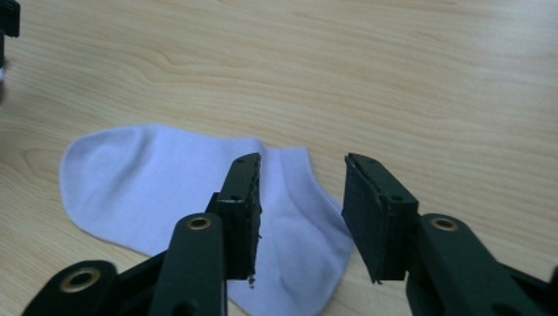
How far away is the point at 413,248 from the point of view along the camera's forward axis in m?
0.070

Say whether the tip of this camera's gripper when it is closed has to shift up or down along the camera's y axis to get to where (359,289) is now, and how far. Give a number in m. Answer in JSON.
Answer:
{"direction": "down", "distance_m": 0.055}

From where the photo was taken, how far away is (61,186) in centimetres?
17.6

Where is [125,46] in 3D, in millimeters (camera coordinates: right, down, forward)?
(-145, -105, 269)

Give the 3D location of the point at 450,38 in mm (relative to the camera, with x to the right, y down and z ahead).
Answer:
(143, -98, 235)

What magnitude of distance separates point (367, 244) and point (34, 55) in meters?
0.345

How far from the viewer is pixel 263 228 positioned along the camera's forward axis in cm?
15.1

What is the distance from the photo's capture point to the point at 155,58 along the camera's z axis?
254 mm

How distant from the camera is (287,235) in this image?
147mm

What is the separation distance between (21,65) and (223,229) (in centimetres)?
31.7

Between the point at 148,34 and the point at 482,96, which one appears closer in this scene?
the point at 482,96

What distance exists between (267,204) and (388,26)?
199mm

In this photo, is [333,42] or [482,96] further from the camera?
[333,42]

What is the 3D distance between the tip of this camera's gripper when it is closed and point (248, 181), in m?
0.034

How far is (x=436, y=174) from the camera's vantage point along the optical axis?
0.165 m

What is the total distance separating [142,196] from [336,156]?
0.119 meters

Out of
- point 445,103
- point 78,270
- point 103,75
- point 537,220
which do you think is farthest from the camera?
point 103,75

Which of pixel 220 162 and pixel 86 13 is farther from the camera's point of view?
pixel 86 13

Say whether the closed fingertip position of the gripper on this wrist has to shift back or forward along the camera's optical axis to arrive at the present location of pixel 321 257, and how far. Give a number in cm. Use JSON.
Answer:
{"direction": "forward", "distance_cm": 2.7}

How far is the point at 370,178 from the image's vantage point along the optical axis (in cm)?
8.3

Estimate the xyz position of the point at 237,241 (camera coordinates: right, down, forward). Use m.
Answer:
(-0.011, 0.022, 0.074)

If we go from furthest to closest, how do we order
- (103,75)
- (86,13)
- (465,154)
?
(86,13) > (103,75) > (465,154)

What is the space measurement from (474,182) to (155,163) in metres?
0.190

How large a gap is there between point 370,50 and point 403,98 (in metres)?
0.059

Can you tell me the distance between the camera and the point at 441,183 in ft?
0.527

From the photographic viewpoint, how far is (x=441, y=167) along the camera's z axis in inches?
6.56

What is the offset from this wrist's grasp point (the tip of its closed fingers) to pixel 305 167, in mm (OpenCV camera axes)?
(7, -1, 54)
